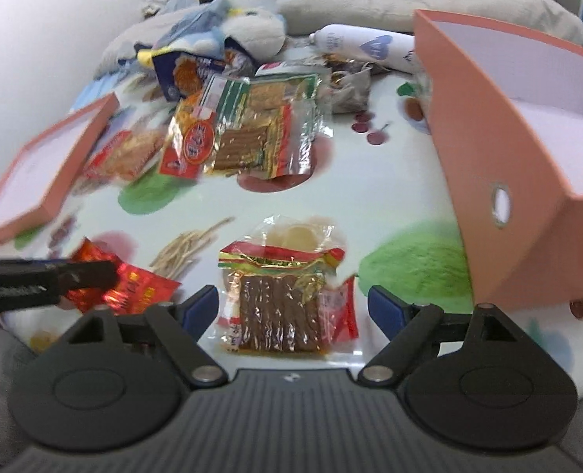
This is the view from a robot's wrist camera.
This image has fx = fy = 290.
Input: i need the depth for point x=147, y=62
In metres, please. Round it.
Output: 0.34 m
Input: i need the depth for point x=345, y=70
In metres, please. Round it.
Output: 0.32 m
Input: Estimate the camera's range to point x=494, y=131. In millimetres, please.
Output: 127 mm
